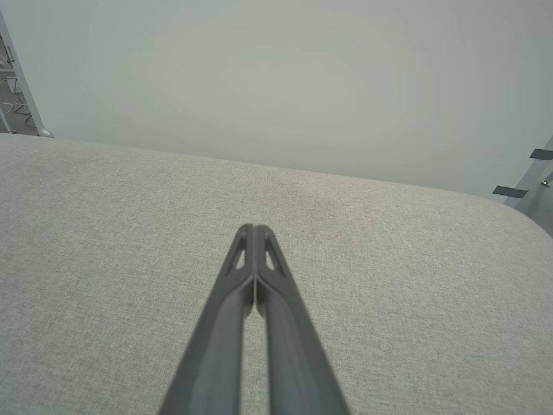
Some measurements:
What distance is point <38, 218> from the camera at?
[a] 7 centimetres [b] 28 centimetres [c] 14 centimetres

b

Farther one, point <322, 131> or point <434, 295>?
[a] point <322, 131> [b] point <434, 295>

a

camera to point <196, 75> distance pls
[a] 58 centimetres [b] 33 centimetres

a

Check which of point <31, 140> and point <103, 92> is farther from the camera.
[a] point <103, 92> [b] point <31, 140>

a

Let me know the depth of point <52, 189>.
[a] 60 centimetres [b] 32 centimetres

b

